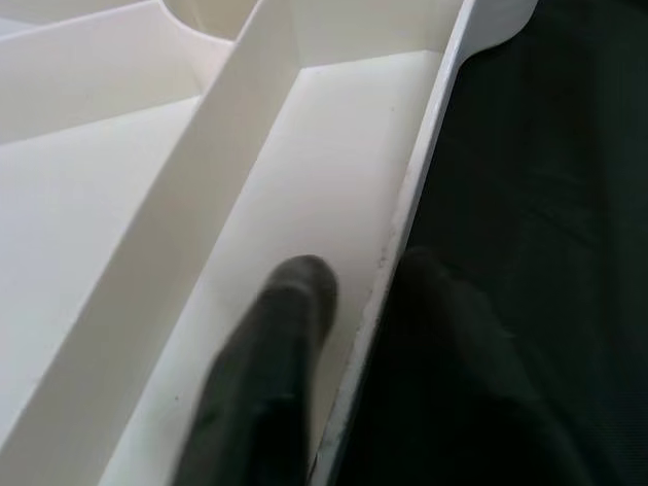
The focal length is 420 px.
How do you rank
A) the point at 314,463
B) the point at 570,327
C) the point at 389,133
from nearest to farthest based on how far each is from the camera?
the point at 314,463
the point at 570,327
the point at 389,133

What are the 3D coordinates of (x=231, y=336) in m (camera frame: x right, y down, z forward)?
(-0.016, 0.017, 0.075)

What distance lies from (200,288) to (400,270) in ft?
0.257

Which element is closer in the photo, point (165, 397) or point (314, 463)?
point (314, 463)

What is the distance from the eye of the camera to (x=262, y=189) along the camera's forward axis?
148 millimetres

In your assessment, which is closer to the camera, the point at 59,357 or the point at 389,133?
the point at 59,357

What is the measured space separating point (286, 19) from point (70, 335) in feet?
0.476

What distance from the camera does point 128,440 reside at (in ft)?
0.387

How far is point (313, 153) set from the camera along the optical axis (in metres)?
0.159

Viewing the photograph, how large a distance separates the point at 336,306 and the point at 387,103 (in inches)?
3.79

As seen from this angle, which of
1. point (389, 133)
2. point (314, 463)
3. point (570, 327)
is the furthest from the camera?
point (389, 133)

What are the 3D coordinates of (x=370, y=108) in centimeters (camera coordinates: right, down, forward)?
(1.8, -5.2, 16.1)

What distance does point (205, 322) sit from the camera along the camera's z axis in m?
0.132

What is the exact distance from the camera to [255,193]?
0.147m

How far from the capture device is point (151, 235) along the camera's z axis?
0.108 metres

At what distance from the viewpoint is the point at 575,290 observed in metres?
0.111

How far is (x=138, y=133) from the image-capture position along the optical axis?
0.191m

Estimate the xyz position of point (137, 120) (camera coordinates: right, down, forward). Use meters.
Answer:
(-0.088, -0.058, 0.196)

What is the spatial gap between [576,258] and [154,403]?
128mm

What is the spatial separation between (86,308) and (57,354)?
0.012 metres

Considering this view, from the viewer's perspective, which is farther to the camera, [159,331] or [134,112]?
[134,112]

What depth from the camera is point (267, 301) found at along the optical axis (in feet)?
0.260
